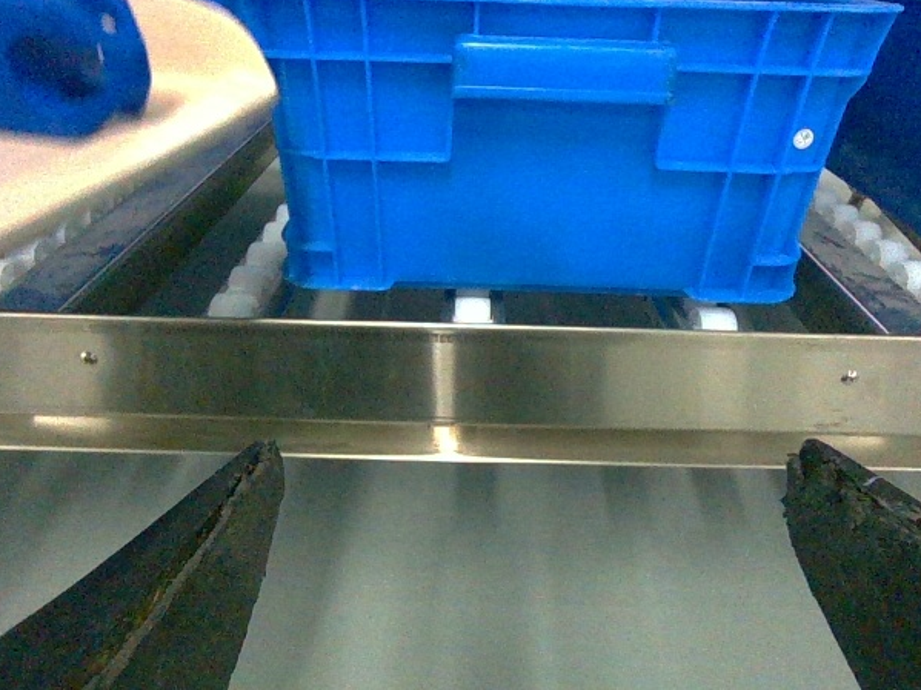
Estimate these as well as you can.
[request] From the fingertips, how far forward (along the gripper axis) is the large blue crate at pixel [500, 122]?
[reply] Roughly 24.1 centimeters ahead of the tips.
